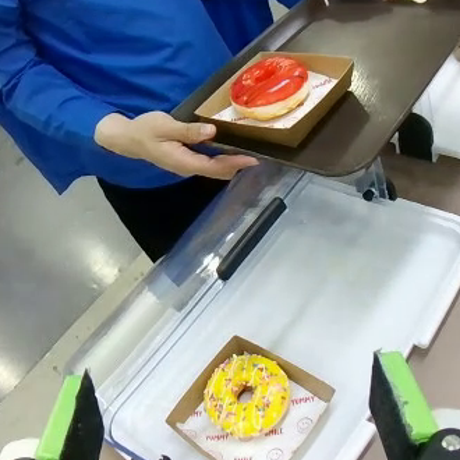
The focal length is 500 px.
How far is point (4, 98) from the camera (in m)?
0.670
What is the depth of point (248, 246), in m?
0.446
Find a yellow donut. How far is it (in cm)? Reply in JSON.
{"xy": [259, 374], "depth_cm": 52.3}
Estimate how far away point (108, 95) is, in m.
0.759
